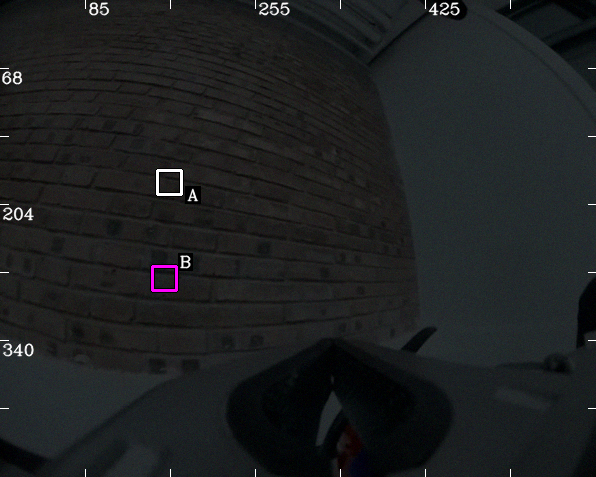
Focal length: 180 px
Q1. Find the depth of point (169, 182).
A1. Maybe 42 cm.

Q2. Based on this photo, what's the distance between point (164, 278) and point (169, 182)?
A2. Roughly 24 cm.

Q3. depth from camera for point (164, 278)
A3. About 37 cm.

